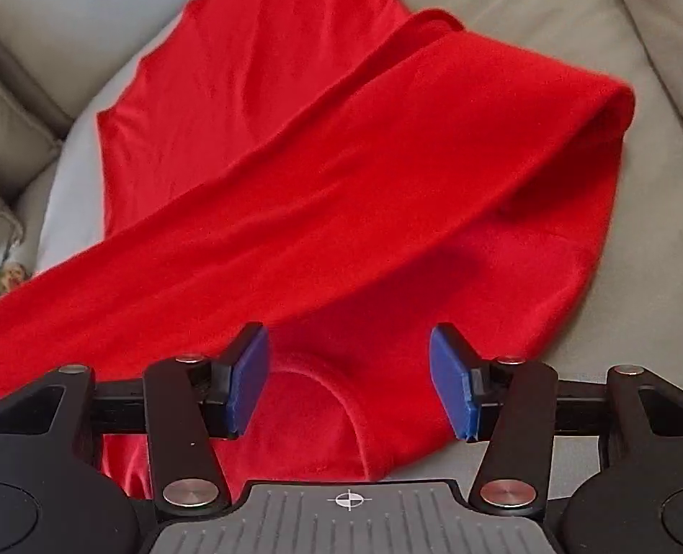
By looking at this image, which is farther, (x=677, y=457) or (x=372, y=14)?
(x=372, y=14)

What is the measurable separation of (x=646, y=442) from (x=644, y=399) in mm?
18

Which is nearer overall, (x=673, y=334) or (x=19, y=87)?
(x=673, y=334)

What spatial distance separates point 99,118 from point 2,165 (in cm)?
36.4

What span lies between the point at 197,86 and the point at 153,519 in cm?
49.3

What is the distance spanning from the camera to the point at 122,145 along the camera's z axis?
1.868 feet

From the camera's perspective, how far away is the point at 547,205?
0.687ft

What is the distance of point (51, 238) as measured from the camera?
0.681 meters

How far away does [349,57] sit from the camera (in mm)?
349

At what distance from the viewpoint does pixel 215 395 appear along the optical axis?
0.098m

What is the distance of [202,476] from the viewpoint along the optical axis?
65 mm

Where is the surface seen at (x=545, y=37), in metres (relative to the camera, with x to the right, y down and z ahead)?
(0.110, -0.126, 0.253)

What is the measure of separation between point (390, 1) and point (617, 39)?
16.5 centimetres

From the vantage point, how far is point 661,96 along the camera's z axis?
8.09 inches

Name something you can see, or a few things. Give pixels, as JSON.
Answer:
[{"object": "neckline", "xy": [336, 409]}]

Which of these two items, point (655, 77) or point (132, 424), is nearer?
point (132, 424)

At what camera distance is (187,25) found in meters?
0.541

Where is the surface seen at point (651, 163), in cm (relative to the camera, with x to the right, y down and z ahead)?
(13.4, -4.6, 20.1)
